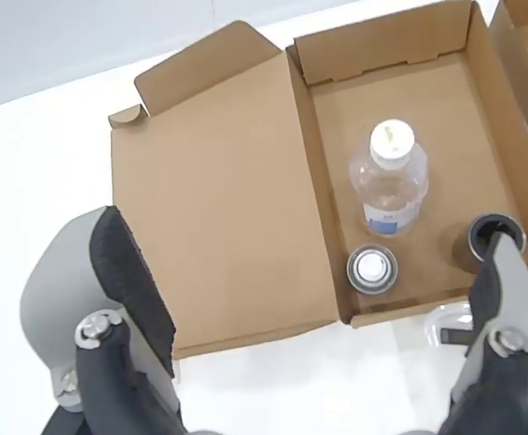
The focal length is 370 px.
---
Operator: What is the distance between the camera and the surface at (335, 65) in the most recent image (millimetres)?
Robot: 441 mm
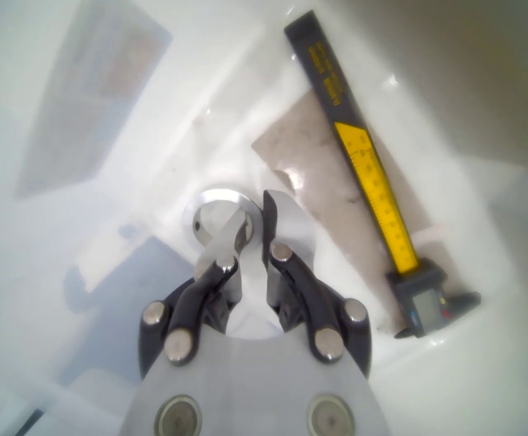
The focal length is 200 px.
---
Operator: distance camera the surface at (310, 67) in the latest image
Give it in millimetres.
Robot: 95 mm
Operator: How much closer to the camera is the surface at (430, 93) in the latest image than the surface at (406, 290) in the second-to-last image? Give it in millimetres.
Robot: 283 mm
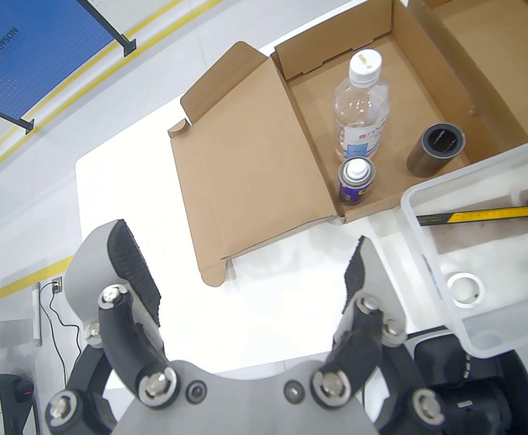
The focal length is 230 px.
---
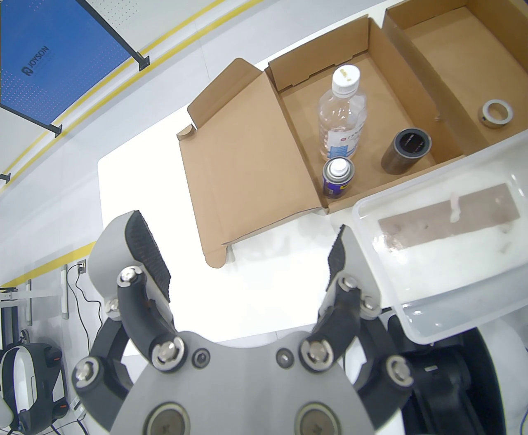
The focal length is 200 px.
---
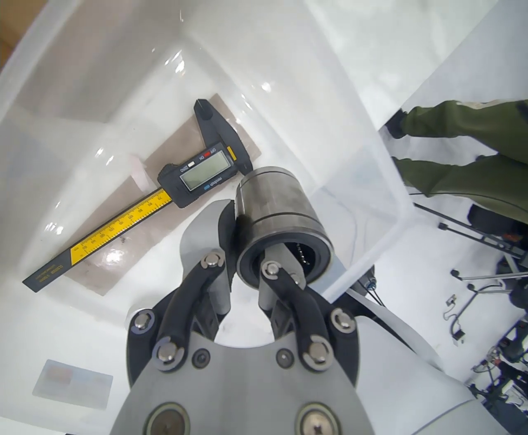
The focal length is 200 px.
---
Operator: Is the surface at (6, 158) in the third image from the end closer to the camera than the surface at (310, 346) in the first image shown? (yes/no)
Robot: no
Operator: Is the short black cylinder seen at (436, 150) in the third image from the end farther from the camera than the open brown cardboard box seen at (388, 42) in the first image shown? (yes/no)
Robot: no
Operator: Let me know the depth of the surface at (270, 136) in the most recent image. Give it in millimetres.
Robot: 180 mm
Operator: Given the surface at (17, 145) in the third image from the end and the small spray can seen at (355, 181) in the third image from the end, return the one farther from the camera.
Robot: the surface at (17, 145) in the third image from the end
